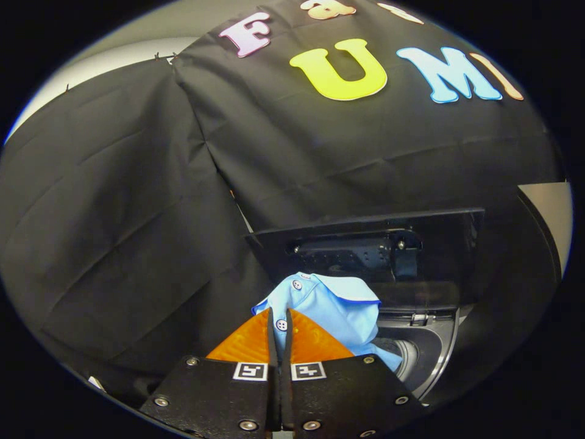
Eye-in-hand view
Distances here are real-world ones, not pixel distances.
Determine the distance from the spot at pixel 395,94 to the spot at pixel 445,231.
The distance is about 627 millimeters.
Where along the depth axis is the spot at pixel 290,108, counting from the camera?
That's 630 millimeters.
Compute the depth of the spot at pixel 189,130 in camera coordinates.
657 millimeters or so.
How much farther off is the spot at pixel 395,94 than the spot at pixel 445,231?
My estimate is 309 millimeters.
the depth at the spot at pixel 439,196?
The spot at pixel 439,196 sits about 600 millimeters away.
what's the real distance the spot at pixel 290,108 to the spot at pixel 439,196
approx 665 millimeters
Length of the straight line joining the spot at pixel 244,203 and the spot at pixel 189,130?
Estimated: 424 millimeters.
